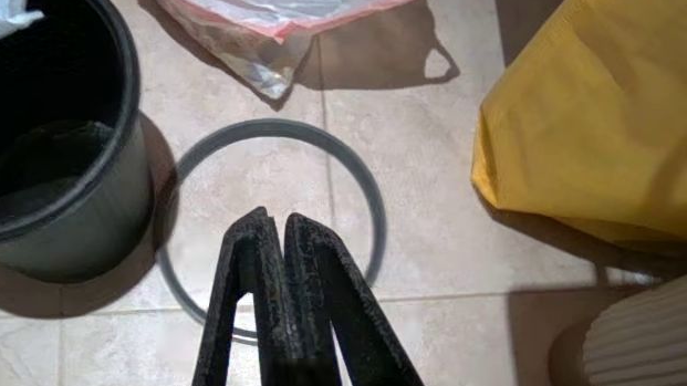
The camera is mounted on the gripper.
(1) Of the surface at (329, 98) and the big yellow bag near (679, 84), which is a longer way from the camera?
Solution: surface at (329, 98)
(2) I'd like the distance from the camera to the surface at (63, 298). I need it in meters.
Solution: 0.739
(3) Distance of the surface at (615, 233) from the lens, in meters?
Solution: 0.760
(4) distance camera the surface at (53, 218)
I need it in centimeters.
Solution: 51.1
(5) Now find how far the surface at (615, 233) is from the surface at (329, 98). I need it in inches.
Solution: 13.0
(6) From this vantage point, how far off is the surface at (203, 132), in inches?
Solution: 32.0
